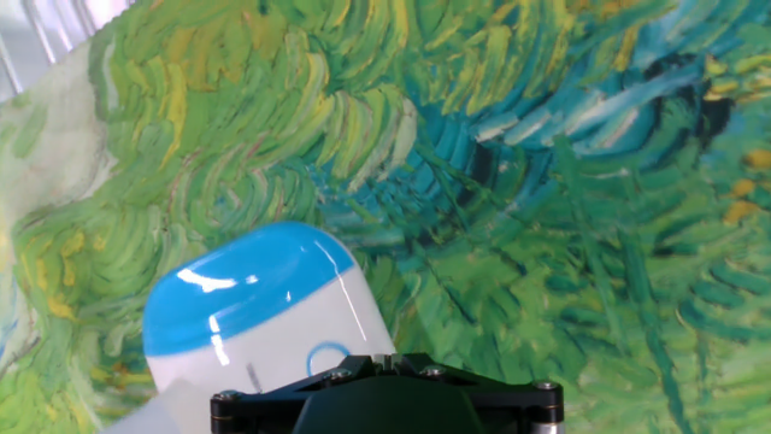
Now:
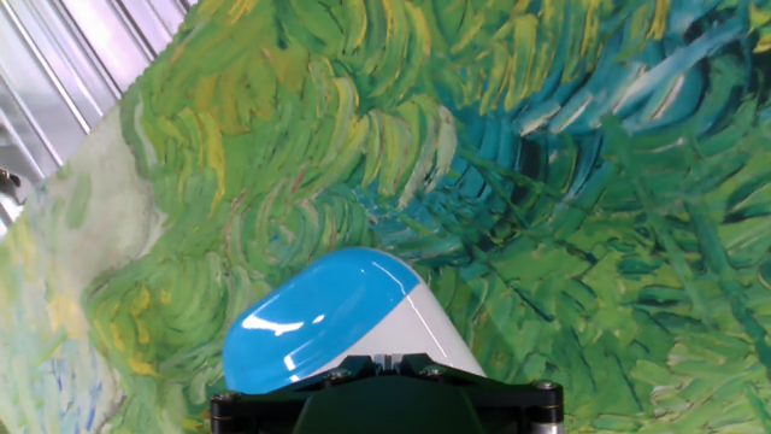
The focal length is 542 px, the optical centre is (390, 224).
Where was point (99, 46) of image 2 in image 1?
out of view
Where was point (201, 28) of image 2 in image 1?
out of view
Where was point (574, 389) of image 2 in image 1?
hidden
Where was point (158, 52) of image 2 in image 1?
out of view
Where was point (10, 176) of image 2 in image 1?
out of view
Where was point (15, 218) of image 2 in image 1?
out of view
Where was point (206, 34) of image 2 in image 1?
out of view
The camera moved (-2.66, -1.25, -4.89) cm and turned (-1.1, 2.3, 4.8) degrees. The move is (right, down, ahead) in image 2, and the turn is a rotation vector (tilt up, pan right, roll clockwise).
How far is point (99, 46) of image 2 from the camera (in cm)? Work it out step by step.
Match in image 1: out of view, so can't triangulate
Depth by eye ≈ 39.4 cm
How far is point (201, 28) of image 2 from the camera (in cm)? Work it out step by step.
Match in image 1: out of view, so can't triangulate
Depth by eye ≈ 36.9 cm
